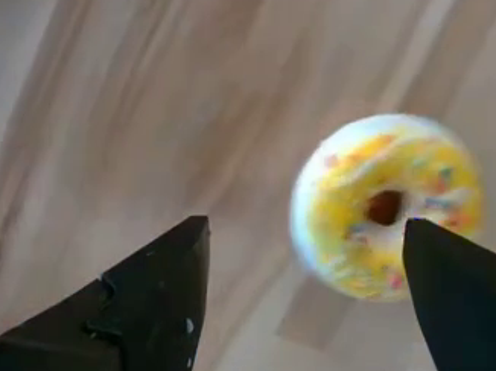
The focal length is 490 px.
- From the tips of the fingers, how far forward along the approach axis is the yellow-iced donut at (x=390, y=202)? Give it in metres.
- 0.030 m
- So if I just push forward from here, do I pass within 0.034 m of the yellow-iced donut at (x=390, y=202)?
- Yes
